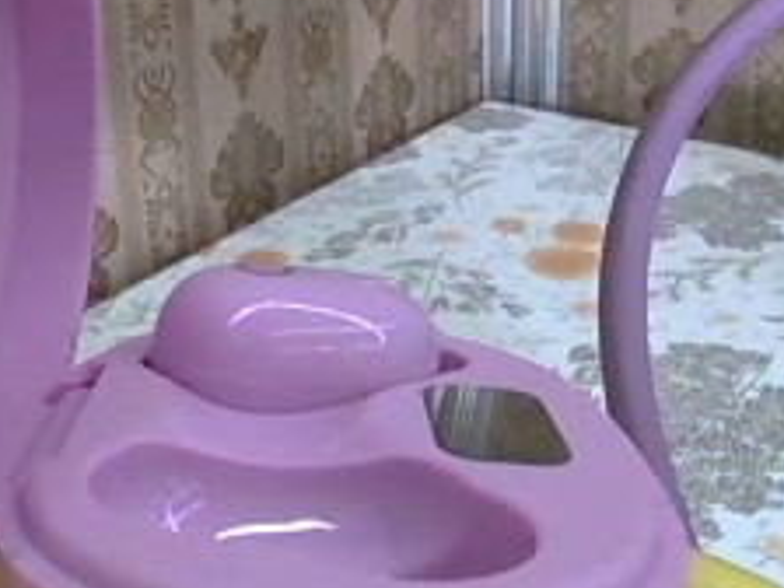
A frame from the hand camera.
Measure how far the pink charging case at <337, 575> and the earbud at <260, 334> are from each other.
2.8 cm
How far from the camera would you say the earbud is?
9.1 cm
How long is the earbud in reality?
2.0 cm
